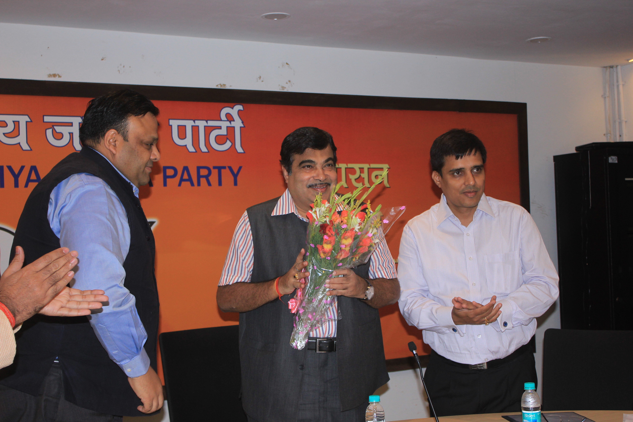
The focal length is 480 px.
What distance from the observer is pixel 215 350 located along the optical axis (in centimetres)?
239

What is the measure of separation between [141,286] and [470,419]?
1396mm

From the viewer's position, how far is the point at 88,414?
5.51 ft

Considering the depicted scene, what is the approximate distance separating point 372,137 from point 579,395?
241 centimetres

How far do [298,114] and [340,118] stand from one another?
1.19ft

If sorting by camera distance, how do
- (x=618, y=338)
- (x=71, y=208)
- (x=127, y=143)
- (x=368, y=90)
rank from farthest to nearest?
(x=368, y=90), (x=618, y=338), (x=127, y=143), (x=71, y=208)

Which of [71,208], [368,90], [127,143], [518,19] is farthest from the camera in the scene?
[368,90]

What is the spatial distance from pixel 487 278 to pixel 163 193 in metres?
2.29

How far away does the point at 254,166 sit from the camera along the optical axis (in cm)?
370

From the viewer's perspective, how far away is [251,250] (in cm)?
221

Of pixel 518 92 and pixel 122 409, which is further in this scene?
pixel 518 92

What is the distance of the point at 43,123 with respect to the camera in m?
3.24

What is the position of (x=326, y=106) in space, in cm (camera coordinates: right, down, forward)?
(8, -84, 387)

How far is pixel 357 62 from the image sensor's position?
3.98 meters

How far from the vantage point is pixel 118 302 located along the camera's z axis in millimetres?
1590

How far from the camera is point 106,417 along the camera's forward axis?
5.66 feet

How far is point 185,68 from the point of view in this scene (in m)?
3.55

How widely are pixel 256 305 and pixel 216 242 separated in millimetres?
1642

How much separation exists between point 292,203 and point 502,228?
3.62ft

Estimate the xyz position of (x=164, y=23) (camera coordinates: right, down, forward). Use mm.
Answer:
(-1032, -1278, 3254)

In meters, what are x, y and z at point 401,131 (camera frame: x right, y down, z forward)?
(0.73, -0.68, 4.08)

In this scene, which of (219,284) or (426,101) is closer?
(219,284)

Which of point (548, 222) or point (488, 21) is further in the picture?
point (548, 222)
